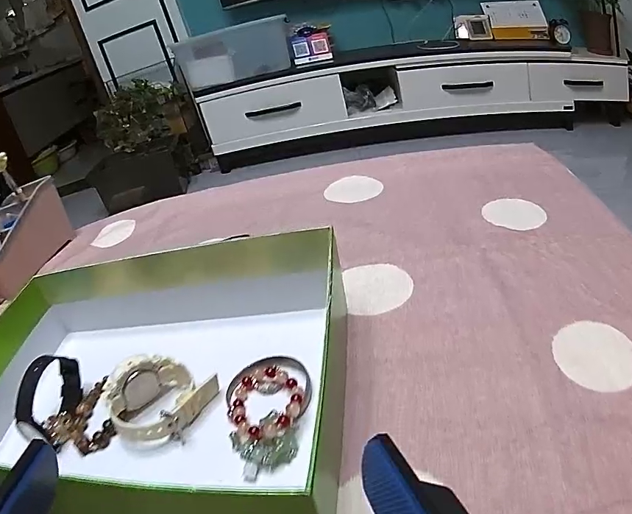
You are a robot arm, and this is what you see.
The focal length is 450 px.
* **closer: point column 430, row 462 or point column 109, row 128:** point column 430, row 462
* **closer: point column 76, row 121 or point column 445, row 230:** point column 445, row 230
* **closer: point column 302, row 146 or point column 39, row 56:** point column 302, row 146
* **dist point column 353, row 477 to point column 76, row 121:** 3.92 m
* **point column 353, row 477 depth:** 0.23 m
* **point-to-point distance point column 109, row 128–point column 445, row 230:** 1.89 m
